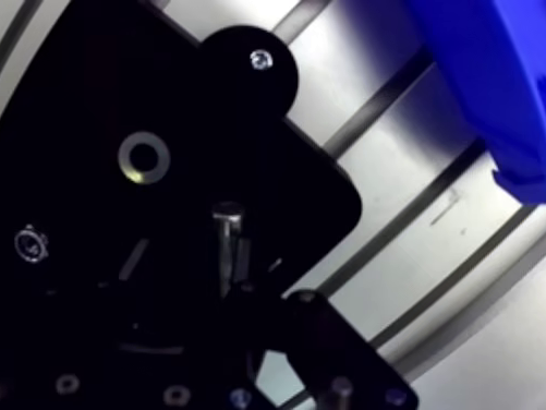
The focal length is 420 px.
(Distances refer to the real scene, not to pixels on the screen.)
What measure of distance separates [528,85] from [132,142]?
0.150 metres

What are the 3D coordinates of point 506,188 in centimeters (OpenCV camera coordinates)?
(9.8, -0.8, 15.7)

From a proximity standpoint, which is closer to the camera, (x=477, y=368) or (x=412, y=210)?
(x=412, y=210)

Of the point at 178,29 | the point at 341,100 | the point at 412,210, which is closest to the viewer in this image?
the point at 178,29

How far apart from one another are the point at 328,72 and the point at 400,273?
107mm

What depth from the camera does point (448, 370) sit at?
8.88 inches

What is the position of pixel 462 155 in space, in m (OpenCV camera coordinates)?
(0.091, -0.024, 0.186)

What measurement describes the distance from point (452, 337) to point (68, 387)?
0.674ft

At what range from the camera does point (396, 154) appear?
181mm

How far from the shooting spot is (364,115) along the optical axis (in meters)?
0.178

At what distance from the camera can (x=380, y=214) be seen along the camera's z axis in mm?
192

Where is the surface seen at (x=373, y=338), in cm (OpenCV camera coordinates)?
(5.9, 7.8, 23.1)

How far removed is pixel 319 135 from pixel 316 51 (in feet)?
0.119

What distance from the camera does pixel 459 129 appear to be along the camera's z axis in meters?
0.177

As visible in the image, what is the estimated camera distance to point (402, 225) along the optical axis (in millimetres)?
199

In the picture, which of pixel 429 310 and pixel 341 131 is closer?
pixel 341 131

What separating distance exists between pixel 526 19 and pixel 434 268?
0.135 meters

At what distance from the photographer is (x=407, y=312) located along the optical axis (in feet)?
0.733

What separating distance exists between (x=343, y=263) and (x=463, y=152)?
8.1cm

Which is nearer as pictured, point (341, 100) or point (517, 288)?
point (341, 100)

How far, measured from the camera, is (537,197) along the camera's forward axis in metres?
0.130

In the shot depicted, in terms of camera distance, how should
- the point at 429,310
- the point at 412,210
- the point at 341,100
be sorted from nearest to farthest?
the point at 341,100, the point at 412,210, the point at 429,310

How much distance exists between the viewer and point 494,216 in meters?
0.194
